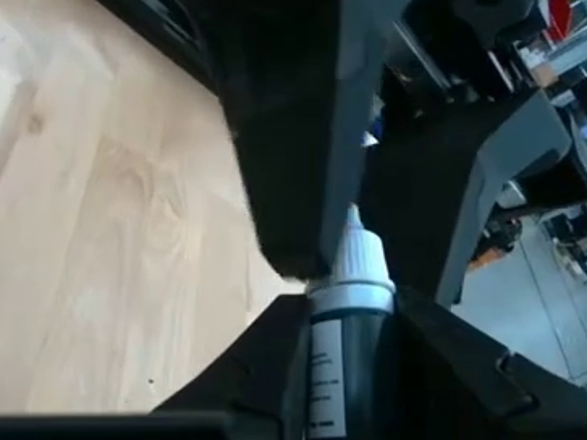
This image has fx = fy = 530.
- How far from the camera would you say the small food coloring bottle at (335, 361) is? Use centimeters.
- 8.6 centimeters
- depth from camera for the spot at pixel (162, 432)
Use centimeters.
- 3.6 centimeters
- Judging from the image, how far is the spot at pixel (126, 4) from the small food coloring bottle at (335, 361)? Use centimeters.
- 40.4 centimeters
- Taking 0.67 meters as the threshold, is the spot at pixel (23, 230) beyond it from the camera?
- no
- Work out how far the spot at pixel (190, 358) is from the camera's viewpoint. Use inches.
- 12.9 inches
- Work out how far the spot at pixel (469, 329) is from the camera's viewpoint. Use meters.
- 0.084 meters
